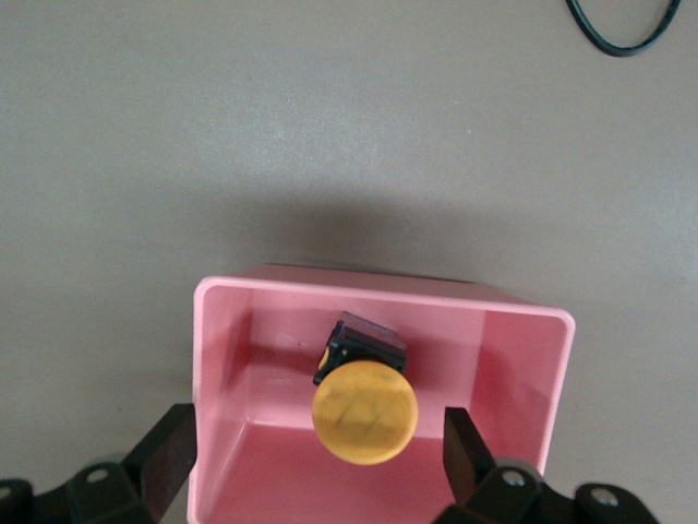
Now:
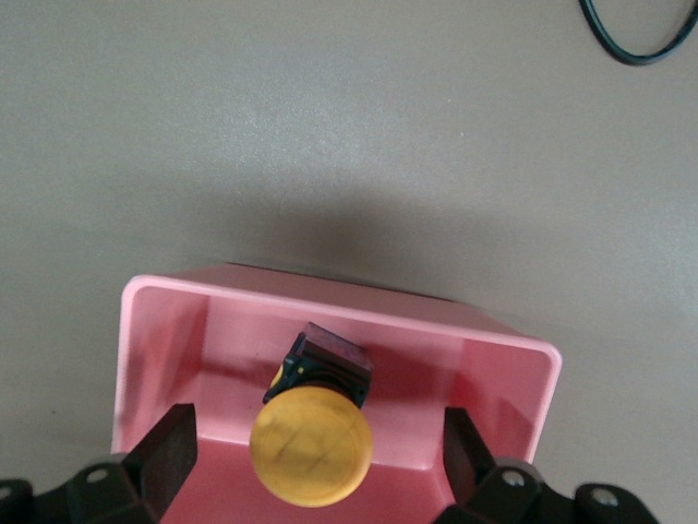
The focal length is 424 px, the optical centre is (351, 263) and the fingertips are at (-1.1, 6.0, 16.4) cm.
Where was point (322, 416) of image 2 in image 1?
[373, 384]
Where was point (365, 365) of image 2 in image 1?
[399, 344]
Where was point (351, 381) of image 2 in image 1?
[390, 358]
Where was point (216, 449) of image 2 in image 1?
[269, 433]
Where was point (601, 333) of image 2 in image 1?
[609, 302]
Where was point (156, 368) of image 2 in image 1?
[220, 361]
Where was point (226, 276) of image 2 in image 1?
[275, 274]
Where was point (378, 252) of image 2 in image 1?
[402, 244]
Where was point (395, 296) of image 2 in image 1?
[420, 281]
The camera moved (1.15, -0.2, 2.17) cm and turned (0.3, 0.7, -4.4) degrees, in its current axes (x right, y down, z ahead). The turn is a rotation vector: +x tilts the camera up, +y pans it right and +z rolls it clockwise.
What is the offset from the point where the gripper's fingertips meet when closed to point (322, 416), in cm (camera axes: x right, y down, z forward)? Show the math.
Same point in image 1: (373, 384)
Lens distortion: small
Corrected for the turn = (373, 384) rotated by (-0.3, -0.7, 4.4) degrees = (358, 387)
Disparity in x = 358 - 322 = 36 px
Pixels from centre = 358 - 351 = 7 px
Depth = (focal length * move right - pixels from centre * move ahead) / disparity = (424 * 1.15 - 7 * 2.17) / 36 = (487.6 - 15.19) / 36 = 472.41 / 36 = 13.1 cm
Right of the camera = (x - centre x) * depth / focal length = (322 - 351) * 13.1 / 424 = -0.9 cm
Down from the camera = (y - centre y) * depth / focal length = (416 - 263) * 13.1 / 424 = 4.7 cm
Offset = (right, down, depth) - fingertips = (-0.9, 4.7, 13.1) - (-1.1, 6.0, 16.4) = (0.2, -1.3, -3.3) cm
Is that point where the fingertips would close? maybe
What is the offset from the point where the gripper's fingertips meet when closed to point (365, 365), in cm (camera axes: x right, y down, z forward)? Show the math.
Same point in image 1: (399, 344)
Lens distortion: small
Corrected for the turn = (399, 344) rotated by (-0.3, -0.7, 4.4) degrees = (387, 349)
Disparity in x = 387 - 365 = 22 px
Pixels from centre = 387 - 351 = 36 px
Depth = (focal length * move right - pixels from centre * move ahead) / disparity = (424 * 1.15 - 36 * 2.17) / 22 = (487.6 - 78.12) / 22 = 409.48 / 22 = 18.6 cm
Right of the camera = (x - centre x) * depth / focal length = (365 - 351) * 18.6 / 424 = 0.6 cm
Down from the camera = (y - centre y) * depth / focal length = (365 - 263) * 18.6 / 424 = 4.5 cm
Offset = (right, down, depth) - fingertips = (0.6, 4.5, 18.6) - (-1.1, 6.0, 16.4) = (1.7, -1.5, 2.2) cm
Is that point where the fingertips would close? no
